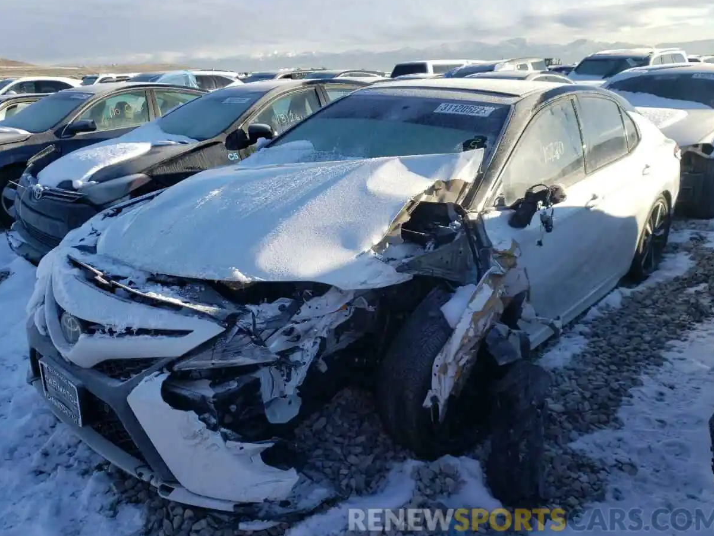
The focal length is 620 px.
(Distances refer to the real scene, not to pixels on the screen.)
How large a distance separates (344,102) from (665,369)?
8.73ft

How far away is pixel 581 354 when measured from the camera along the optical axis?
3.83 meters

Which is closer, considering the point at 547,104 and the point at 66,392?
the point at 66,392

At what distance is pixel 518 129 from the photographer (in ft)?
11.3

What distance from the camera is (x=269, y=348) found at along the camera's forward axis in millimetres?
2386

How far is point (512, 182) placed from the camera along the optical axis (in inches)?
132

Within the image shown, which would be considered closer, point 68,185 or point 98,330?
point 98,330

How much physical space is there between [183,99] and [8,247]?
3.11 metres

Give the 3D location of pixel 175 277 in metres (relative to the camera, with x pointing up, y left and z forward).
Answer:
(-0.04, 0.76, 2.62)

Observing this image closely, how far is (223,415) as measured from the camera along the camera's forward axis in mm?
2327

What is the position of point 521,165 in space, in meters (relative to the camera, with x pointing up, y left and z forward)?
(0.56, -0.91, 3.43)

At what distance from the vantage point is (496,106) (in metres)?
3.64

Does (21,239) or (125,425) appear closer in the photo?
(125,425)

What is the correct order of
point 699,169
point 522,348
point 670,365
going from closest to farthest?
point 522,348, point 670,365, point 699,169

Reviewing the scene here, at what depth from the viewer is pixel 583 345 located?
3933mm

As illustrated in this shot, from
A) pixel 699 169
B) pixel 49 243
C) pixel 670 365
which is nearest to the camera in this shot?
pixel 670 365

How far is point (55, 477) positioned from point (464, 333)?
6.53ft

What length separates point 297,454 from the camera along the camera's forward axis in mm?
2518

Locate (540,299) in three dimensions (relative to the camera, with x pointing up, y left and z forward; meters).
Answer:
(-0.17, -1.02, 3.45)

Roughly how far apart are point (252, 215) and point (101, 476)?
139 cm

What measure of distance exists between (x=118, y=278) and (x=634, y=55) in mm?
15567

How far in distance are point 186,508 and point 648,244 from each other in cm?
393

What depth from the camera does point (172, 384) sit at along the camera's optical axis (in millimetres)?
2312
